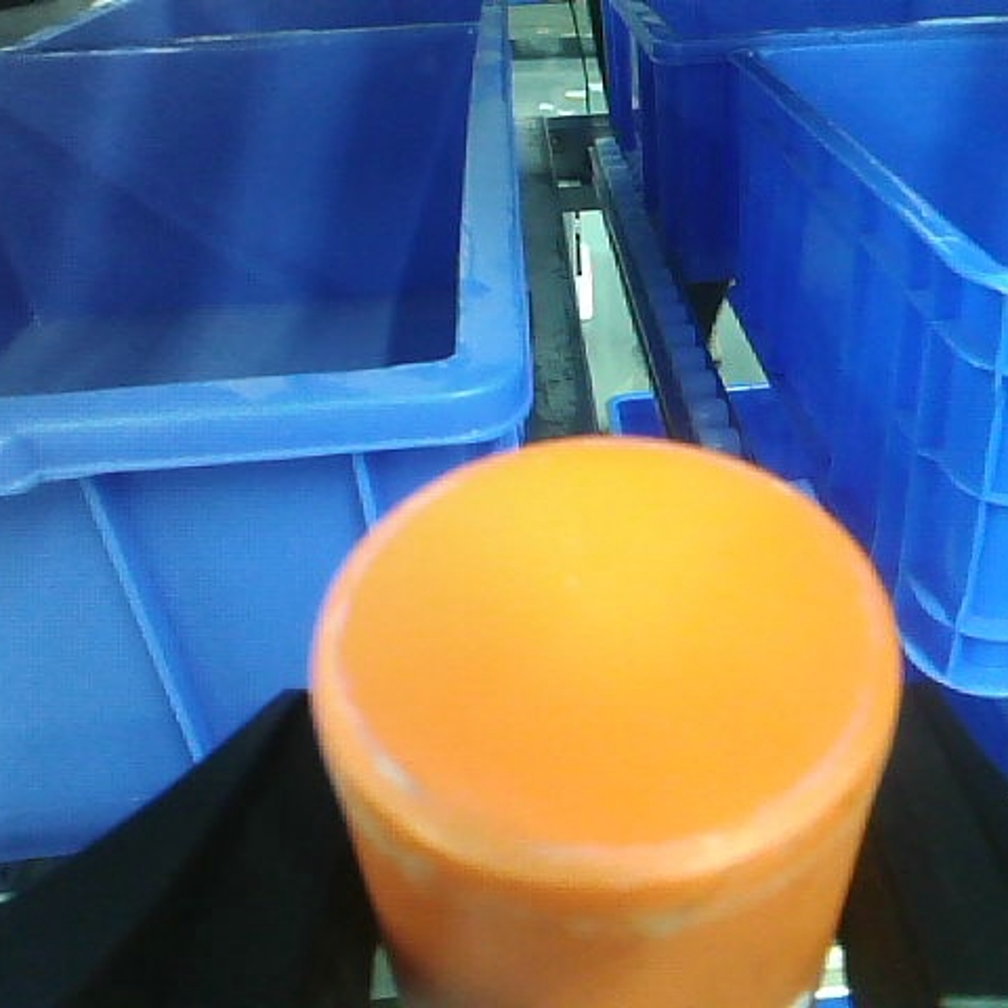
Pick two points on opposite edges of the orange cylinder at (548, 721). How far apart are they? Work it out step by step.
Actual size ≈ 4.4 cm
Endpoints: (313, 721), (897, 721)
Size in pixels = 897 - 313 = 584 px
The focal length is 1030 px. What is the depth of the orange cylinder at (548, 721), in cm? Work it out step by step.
Distance from the camera = focal length * actual size / size in pixels = 1030 * 4.4 / 584 = 7.8 cm
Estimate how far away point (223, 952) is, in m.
0.077
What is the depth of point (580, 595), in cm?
8.3
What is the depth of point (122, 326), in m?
0.668
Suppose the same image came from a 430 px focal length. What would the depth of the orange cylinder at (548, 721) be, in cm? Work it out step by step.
Distance from the camera = focal length * actual size / size in pixels = 430 * 4.4 / 584 = 3.2 cm
